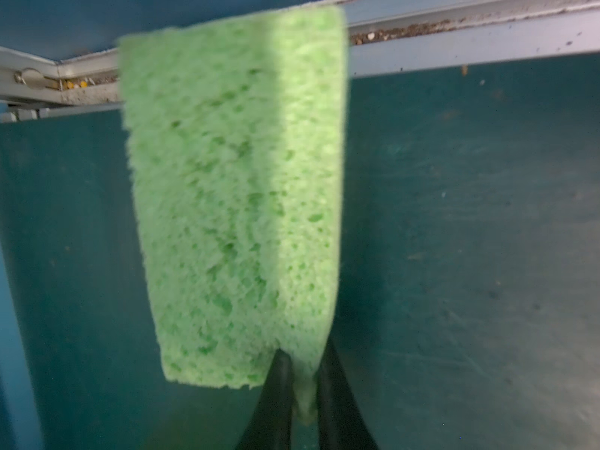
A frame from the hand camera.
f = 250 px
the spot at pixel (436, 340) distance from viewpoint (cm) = 8.7
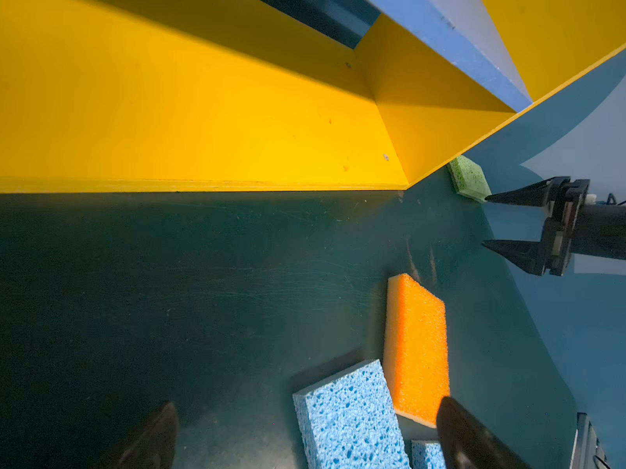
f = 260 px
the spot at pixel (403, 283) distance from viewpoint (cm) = 25.0
